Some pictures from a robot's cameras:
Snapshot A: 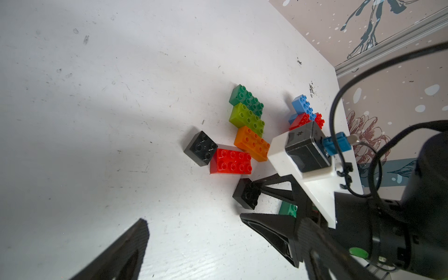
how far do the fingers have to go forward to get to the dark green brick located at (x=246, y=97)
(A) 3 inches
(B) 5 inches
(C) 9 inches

(C)

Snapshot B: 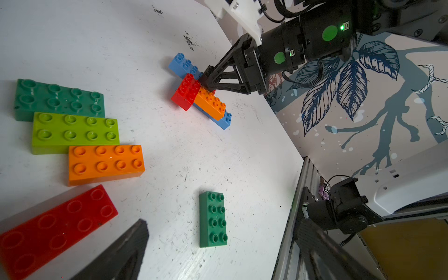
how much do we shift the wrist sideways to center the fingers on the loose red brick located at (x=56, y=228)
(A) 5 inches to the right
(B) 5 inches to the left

(B)

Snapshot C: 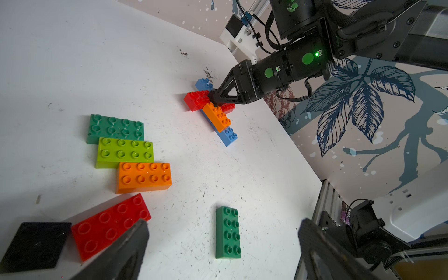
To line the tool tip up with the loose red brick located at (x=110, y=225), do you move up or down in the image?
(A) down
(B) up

(A)

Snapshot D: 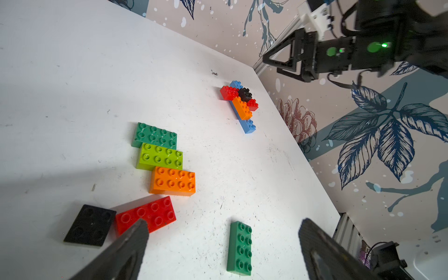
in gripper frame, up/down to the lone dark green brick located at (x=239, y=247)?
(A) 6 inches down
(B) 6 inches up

(A)

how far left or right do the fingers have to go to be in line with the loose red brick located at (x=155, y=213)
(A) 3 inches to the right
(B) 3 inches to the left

(B)

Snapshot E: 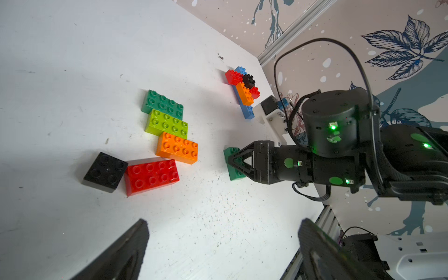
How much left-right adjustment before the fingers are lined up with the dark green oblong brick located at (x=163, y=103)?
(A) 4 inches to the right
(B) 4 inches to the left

(B)

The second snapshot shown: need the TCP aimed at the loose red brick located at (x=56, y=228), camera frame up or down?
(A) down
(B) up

(A)

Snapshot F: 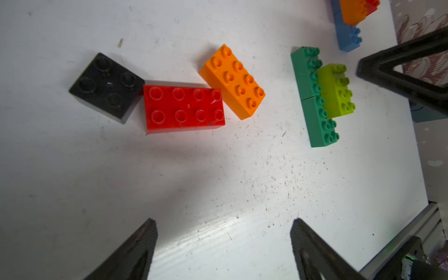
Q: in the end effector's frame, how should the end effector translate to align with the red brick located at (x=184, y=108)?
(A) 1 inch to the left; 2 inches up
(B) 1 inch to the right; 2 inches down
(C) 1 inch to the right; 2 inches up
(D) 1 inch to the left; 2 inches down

(A)

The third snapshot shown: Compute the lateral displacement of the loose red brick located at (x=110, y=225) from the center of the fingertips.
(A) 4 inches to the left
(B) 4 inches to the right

(A)

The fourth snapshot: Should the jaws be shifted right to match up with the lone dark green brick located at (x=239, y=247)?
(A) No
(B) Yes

(B)

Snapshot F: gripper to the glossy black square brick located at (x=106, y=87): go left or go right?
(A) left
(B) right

(A)

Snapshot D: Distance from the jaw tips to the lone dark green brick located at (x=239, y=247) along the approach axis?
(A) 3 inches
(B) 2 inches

(A)

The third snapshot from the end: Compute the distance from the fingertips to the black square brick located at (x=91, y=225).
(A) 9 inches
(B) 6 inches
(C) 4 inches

(B)

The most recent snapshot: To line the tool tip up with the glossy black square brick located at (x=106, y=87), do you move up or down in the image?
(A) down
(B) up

(B)

